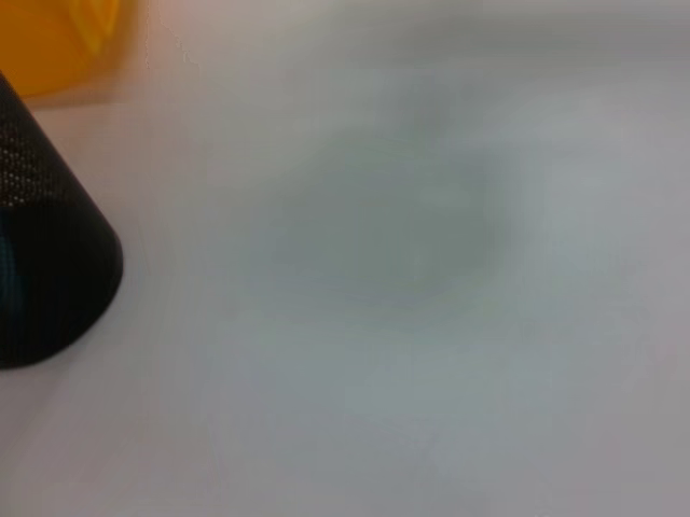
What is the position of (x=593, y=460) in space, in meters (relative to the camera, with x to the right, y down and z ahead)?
(0.081, 0.063, 0.210)

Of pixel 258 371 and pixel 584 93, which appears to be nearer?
pixel 258 371

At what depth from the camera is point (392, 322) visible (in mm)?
246

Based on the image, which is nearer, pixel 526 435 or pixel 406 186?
pixel 526 435

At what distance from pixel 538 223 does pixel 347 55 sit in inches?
5.35

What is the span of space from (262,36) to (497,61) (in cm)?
12.3

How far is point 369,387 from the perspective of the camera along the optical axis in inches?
9.17

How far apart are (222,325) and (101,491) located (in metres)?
0.07

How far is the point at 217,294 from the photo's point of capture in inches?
10.36

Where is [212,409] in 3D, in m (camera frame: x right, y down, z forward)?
(-0.045, 0.053, 0.236)

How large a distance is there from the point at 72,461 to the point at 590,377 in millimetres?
181

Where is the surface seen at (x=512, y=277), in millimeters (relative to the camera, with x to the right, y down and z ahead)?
(66, 6, 250)

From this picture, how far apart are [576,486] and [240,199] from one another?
6.81 inches

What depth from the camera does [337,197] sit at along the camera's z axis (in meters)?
0.28

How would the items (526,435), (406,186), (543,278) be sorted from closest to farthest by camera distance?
(526,435) < (543,278) < (406,186)

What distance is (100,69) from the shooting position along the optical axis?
35.2 centimetres

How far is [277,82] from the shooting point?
328mm

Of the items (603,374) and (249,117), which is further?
(249,117)

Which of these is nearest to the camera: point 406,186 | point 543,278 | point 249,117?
point 543,278

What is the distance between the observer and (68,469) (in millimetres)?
231

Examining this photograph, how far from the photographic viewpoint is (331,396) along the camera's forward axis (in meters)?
0.23

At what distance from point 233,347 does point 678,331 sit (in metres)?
0.16

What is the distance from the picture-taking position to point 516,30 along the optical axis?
0.33 m
